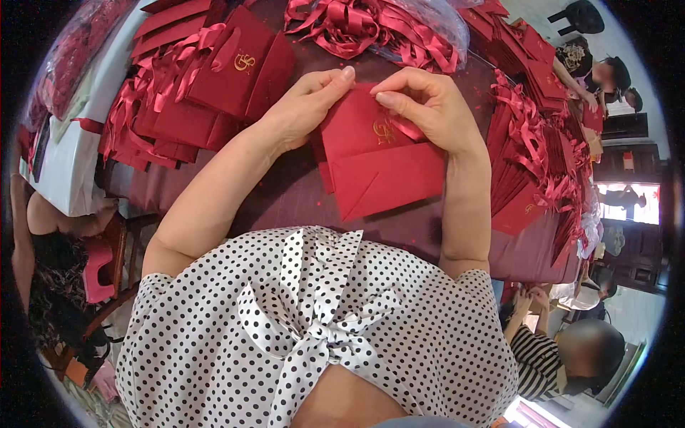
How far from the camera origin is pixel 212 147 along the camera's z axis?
0.215 m

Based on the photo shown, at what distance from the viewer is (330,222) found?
0.990ft

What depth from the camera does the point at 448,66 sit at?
291mm

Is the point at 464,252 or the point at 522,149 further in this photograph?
the point at 522,149

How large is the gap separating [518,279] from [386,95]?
59.5 cm

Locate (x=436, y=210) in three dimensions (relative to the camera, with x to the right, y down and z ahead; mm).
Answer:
(162, -5, 351)

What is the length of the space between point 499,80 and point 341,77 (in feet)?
1.509

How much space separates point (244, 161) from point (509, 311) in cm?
108.5

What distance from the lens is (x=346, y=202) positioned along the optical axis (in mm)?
233

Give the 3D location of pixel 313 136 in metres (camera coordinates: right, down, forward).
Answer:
(-0.031, -0.083, 0.225)

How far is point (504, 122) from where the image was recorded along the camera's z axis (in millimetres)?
319

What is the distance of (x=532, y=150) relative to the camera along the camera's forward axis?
0.282 meters

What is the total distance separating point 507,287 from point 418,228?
791mm

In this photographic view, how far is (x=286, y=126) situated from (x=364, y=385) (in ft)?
0.750

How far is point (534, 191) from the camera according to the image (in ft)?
0.940

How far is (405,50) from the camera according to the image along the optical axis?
291mm

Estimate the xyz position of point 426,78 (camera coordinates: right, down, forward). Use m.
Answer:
(0.078, -0.126, 0.164)

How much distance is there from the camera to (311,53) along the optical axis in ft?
0.920

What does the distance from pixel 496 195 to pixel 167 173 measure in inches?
22.04
